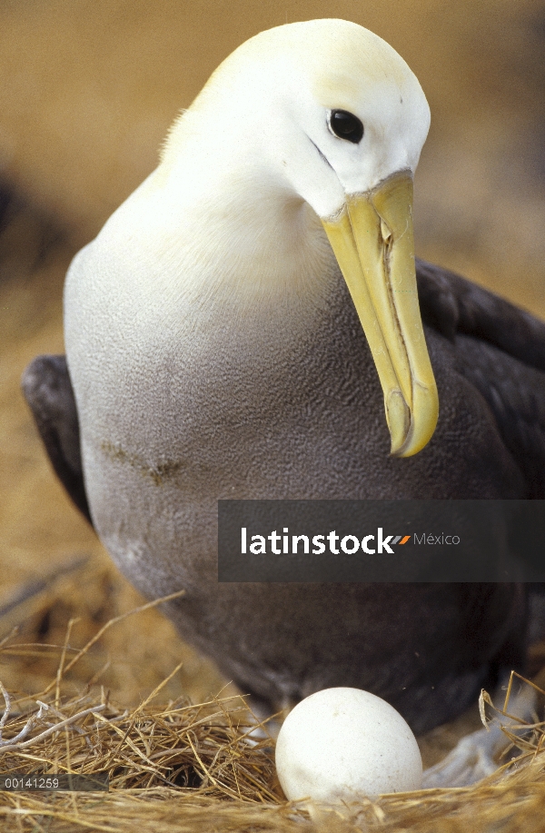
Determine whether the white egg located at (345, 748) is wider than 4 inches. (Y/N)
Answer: N
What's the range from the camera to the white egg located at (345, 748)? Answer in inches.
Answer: 27.9 inches
